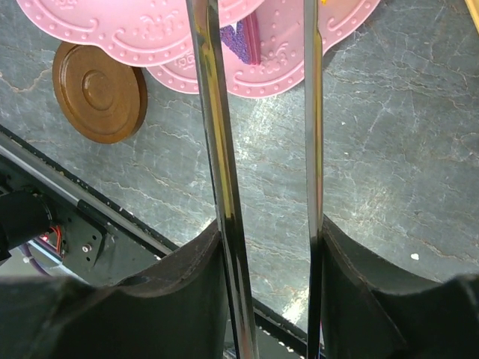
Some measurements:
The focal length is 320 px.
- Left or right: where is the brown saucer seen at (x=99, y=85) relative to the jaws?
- I'm going with left.
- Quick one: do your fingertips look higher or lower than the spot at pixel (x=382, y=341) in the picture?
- The fingertips are higher in the picture.
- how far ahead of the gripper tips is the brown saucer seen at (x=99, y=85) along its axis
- Estimated 0.200 metres.
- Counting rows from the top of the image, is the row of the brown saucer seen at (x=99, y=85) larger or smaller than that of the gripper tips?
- The row number is smaller for the brown saucer seen at (x=99, y=85).
